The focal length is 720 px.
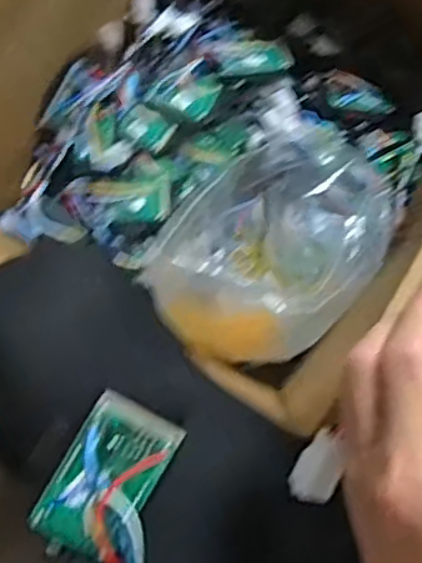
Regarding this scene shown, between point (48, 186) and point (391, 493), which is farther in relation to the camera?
point (48, 186)

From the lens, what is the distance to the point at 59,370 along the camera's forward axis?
0.49 m

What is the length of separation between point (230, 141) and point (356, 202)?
0.17 meters

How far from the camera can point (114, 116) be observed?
82.4 centimetres

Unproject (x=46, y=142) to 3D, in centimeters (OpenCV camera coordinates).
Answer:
(-18.9, -16.1, 83.8)

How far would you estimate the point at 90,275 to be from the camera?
0.51 meters

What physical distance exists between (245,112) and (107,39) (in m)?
0.18

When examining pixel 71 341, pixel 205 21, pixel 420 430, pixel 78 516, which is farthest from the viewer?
pixel 205 21

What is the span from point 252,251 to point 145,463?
0.42m

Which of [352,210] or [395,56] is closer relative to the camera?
[352,210]

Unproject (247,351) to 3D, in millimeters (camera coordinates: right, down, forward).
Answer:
(39, 69, 763)

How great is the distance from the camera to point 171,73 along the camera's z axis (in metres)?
0.83

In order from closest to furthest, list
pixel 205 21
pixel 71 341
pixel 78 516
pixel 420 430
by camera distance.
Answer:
1. pixel 420 430
2. pixel 78 516
3. pixel 71 341
4. pixel 205 21

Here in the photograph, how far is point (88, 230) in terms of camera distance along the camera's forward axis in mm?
817

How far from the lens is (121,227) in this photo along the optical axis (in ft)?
2.69

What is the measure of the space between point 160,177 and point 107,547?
1.547 ft

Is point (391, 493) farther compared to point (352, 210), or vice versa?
point (352, 210)

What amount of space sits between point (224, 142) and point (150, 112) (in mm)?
93

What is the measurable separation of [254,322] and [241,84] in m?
0.29

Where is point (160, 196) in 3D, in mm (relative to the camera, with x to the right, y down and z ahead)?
(-56, -97, 814)

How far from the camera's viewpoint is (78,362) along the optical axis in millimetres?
493

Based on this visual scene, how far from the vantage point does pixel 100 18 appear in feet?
2.67

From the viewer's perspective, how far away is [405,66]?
0.91m
